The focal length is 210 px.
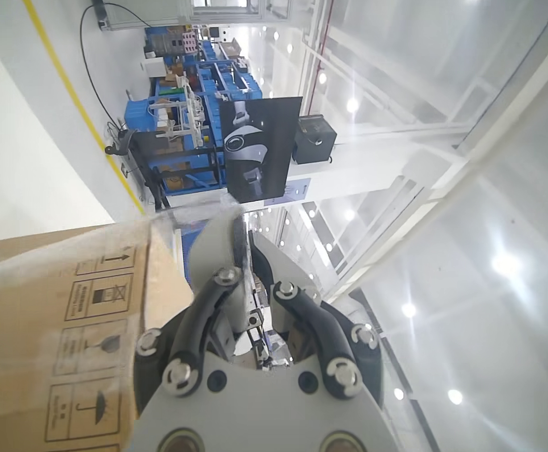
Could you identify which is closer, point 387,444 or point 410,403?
point 387,444

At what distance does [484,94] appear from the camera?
3.185 meters

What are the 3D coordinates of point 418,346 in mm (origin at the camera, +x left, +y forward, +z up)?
(-2688, 3869, -2234)

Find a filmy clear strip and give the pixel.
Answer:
[192, 215]

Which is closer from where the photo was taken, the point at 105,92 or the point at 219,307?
the point at 219,307

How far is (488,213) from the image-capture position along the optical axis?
326.5 cm

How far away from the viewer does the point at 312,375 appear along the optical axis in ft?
0.196

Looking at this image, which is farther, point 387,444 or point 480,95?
point 480,95

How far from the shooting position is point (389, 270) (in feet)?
14.863

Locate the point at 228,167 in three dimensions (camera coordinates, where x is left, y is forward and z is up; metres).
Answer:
(0.537, 2.499, 0.686)

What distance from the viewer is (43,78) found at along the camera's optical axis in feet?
3.397

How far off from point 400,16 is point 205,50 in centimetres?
412.8

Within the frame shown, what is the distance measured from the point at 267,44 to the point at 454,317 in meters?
7.106

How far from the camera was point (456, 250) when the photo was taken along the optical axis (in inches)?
139.99

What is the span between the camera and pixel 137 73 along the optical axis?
301.8 centimetres

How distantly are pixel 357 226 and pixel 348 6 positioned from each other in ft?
14.644

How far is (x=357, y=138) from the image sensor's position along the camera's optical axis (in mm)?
3746

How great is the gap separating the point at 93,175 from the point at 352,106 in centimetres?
468.5
